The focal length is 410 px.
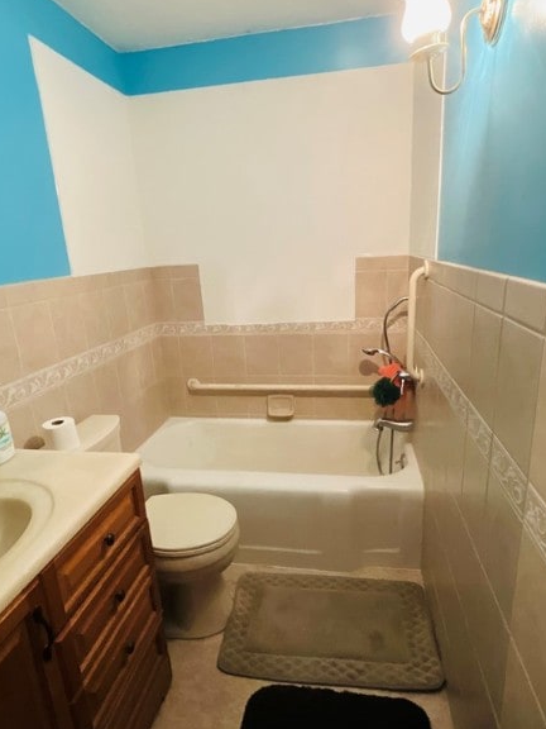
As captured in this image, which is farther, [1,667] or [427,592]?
[427,592]

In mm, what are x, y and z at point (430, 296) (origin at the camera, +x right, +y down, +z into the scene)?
(601, -255, 1577)

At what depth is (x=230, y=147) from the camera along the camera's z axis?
2.20 m

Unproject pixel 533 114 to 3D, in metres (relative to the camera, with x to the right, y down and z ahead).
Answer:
(0.46, -0.44, 0.73)

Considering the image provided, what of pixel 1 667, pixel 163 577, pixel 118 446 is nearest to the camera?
pixel 1 667

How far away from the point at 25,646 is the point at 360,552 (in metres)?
1.37

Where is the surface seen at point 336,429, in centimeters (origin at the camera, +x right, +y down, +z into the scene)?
(37, 38, 237)

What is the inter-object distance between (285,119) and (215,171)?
44 cm

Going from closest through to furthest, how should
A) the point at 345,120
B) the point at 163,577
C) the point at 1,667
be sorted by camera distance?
the point at 1,667 → the point at 163,577 → the point at 345,120

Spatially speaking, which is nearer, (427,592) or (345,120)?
(427,592)

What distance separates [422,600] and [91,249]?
2058mm

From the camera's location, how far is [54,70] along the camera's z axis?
1.68 meters

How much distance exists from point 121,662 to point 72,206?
1669 mm

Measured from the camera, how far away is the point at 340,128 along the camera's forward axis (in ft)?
6.86

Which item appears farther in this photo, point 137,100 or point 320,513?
point 137,100

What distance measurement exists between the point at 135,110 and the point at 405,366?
1974mm

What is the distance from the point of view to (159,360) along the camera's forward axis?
250 centimetres

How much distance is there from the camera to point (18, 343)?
4.77 ft

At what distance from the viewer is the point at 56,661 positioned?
0.83 m

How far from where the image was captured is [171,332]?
250 centimetres

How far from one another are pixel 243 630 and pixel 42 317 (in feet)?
4.62

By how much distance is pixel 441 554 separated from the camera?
137 cm

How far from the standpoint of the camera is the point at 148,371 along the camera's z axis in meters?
2.36
